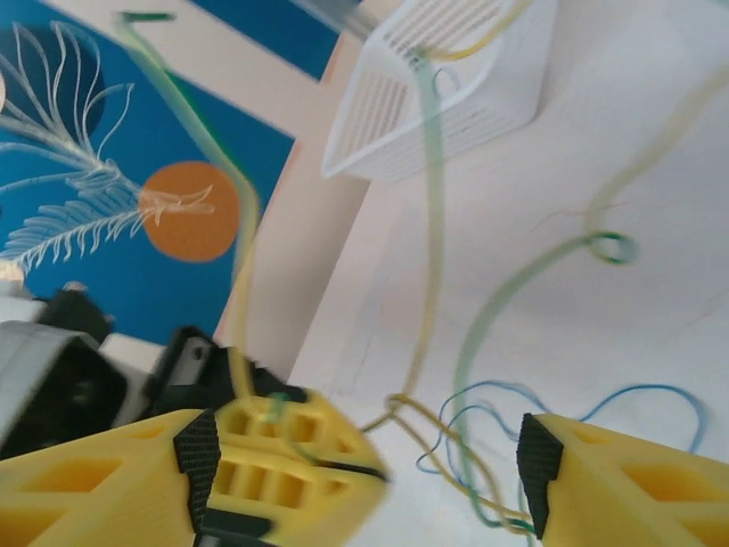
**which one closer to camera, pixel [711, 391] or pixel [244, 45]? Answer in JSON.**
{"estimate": "pixel [711, 391]"}

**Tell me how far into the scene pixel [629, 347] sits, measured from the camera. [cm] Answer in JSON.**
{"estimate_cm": 30.1}

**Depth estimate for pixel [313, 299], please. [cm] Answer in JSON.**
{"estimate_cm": 83.2}

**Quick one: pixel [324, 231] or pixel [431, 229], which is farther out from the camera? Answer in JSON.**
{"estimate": "pixel [324, 231]"}

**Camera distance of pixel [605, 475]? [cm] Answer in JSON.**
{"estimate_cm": 6.6}

